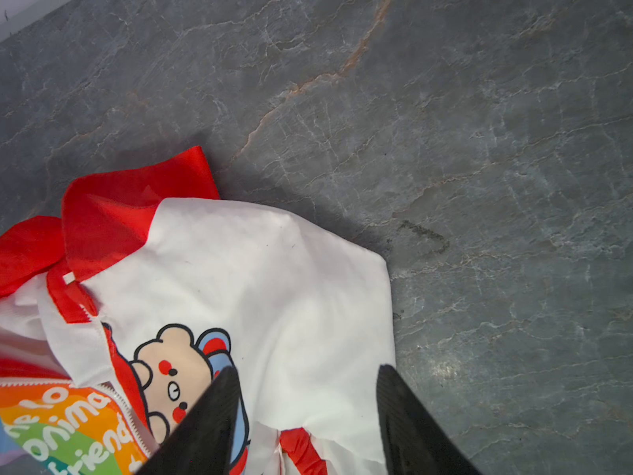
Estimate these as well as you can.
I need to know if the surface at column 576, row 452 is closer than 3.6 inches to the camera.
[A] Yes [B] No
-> B
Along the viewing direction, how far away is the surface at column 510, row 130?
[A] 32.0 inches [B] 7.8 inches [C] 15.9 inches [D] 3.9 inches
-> B
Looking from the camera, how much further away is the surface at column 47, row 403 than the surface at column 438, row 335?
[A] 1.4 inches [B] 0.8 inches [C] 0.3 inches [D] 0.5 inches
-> A
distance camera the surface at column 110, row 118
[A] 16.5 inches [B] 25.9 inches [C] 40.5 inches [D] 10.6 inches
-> D
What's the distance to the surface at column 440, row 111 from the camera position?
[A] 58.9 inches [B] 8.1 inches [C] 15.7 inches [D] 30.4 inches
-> B
